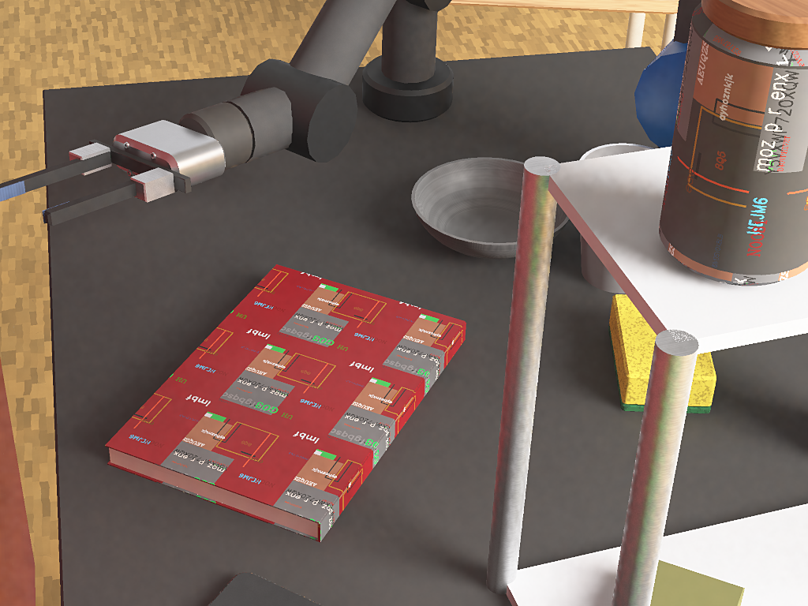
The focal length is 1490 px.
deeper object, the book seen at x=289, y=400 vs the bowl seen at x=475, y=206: The bowl.
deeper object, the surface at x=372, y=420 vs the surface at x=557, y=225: The surface at x=557, y=225.
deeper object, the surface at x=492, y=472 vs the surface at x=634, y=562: The surface at x=492, y=472.
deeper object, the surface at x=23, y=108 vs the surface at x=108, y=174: The surface at x=23, y=108.
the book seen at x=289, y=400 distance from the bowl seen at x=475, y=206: 32.1 cm.
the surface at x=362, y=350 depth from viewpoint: 113.5 cm.
